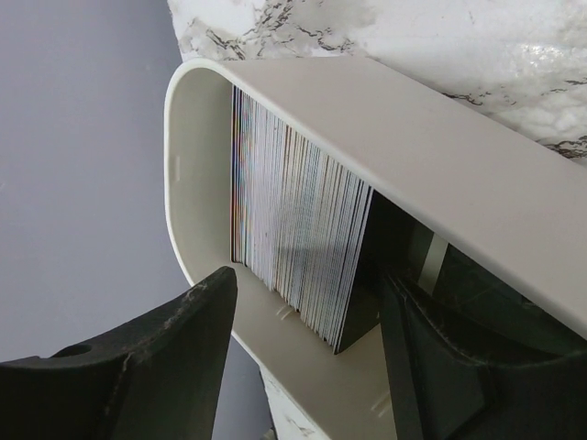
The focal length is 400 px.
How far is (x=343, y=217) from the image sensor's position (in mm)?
132

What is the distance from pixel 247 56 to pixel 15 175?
0.164 metres

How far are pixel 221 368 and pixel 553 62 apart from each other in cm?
14.2

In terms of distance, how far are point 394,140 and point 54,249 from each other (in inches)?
10.10

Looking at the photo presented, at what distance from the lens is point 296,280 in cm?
16.5

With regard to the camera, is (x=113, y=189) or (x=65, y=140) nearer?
(x=65, y=140)

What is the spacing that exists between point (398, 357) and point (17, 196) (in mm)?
259

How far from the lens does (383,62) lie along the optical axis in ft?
0.537

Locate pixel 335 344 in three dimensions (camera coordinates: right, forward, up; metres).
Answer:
(0.018, 0.163, -0.052)

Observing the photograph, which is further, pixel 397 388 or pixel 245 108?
pixel 245 108

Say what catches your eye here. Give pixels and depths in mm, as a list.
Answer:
- white tray (485, 165): 105 mm

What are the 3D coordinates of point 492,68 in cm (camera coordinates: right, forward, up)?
(6.9, 13.3, 5.3)

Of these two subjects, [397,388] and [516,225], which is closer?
[516,225]

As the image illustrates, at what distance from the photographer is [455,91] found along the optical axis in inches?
5.71

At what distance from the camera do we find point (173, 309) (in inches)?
4.02

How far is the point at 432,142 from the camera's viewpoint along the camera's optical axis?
111 mm

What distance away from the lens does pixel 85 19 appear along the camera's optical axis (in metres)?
0.277

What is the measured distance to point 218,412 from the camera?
375 mm
